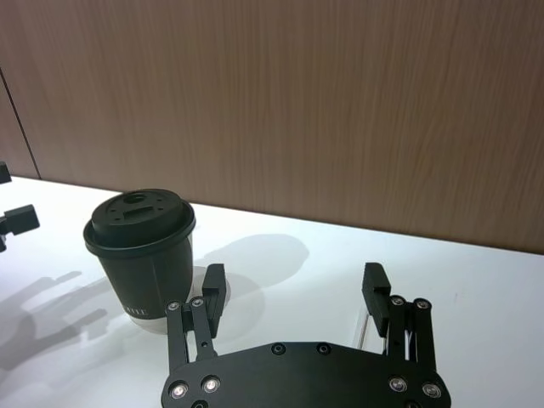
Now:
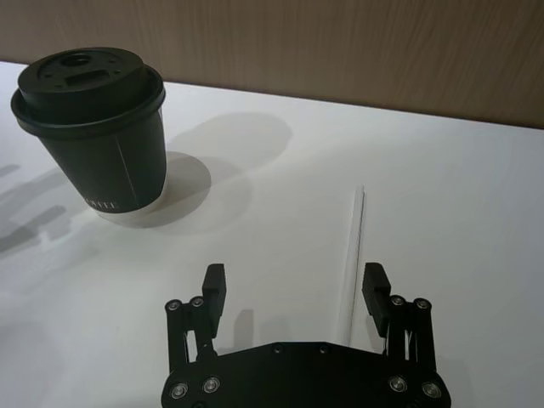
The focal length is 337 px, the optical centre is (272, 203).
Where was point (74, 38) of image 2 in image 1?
[142, 172]
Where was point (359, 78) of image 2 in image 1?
[372, 207]
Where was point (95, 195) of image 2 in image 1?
[131, 303]
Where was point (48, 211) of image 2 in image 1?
[93, 313]
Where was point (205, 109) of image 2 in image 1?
[236, 230]
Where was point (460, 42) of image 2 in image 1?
[457, 179]
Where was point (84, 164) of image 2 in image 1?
[126, 277]
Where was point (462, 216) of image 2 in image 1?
[468, 344]
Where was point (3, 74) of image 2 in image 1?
[87, 197]
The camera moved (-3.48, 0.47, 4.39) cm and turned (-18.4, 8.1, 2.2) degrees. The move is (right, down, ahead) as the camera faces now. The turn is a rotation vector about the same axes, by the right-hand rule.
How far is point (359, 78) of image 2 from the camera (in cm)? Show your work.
In image 1: (372, 207)
Lens distortion: small
Without the rotation = (372, 207) rotated by (18.4, -8.1, -2.2) degrees = (323, 94)
Shift in x = 323 - 359 = -36 px
Pixels from centre = 323 - 272 = 51 px
Depth = (focal length * move right - pixels from centre * move ahead) / shift = (337 * (-3.48) - 51 * 4.39) / (-36) = (-1172.76 - 223.89) / (-36) = -1396.65 / (-36) = 38.8 cm
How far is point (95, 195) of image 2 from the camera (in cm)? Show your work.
In image 1: (131, 303)
Lens distortion: small
Without the rotation = (131, 303) rotated by (18.4, -8.1, -2.2) degrees = (81, 201)
Shift in x = 81 - 95 = -14 px
Pixels from centre = 81 - 272 = -191 px
Depth = (focal length * move right - pixels from centre * move ahead) / shift = (337 * (-3.48) - (-191) * 4.39) / (-14) = (-1172.76 - (-838.49)) / (-14) = -334.27 / (-14) = 23.9 cm
